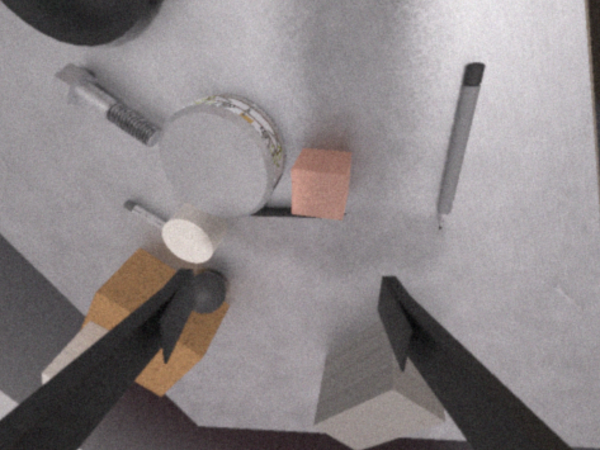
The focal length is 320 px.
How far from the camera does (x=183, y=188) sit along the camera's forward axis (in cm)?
23.0

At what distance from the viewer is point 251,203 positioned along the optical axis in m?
0.22

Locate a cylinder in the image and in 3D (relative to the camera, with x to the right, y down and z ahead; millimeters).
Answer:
(194,233), at (-86, 6, 261)

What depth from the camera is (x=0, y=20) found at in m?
0.22

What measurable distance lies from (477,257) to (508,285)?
3.6 centimetres

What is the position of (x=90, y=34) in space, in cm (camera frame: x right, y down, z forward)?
(-13.5, -12.3, 19.9)

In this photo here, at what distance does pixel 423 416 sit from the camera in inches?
10.18

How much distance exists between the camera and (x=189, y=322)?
1.048 ft

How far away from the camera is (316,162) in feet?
0.68

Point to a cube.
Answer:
(321, 183)

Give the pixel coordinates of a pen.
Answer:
(278, 213)

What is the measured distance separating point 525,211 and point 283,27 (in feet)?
0.64

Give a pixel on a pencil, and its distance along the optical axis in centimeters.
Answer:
(145, 214), 29.6 centimeters

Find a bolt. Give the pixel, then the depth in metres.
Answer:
[83,90], 0.221 metres

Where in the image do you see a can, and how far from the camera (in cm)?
[222,155], 20.6 cm

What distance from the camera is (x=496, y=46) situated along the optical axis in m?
0.17

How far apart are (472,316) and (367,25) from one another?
0.797ft

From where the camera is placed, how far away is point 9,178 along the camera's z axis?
1.054 feet

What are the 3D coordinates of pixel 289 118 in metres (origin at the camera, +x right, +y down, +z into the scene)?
(-0.007, -0.074, 0.218)
